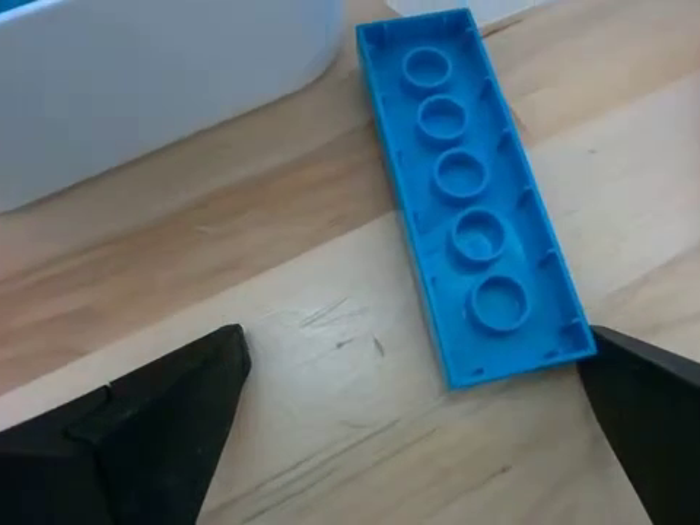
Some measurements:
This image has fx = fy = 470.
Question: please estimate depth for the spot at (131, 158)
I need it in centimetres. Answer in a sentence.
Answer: The spot at (131, 158) is at a depth of 11.4 cm.

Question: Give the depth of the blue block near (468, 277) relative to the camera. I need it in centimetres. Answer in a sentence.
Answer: The depth of the blue block near (468, 277) is 9.7 cm.

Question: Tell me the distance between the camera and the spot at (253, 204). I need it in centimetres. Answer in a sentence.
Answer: The spot at (253, 204) lies at roughly 10.6 cm from the camera.

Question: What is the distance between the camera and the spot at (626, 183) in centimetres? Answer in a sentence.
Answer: Measured from the camera, the spot at (626, 183) is 10.2 cm away.

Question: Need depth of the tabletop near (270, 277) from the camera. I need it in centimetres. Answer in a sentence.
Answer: In this image, the depth of the tabletop near (270, 277) is roughly 10.1 cm.

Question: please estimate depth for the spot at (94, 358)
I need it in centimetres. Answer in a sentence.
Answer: The spot at (94, 358) appears at a camera distance of 9.9 cm.

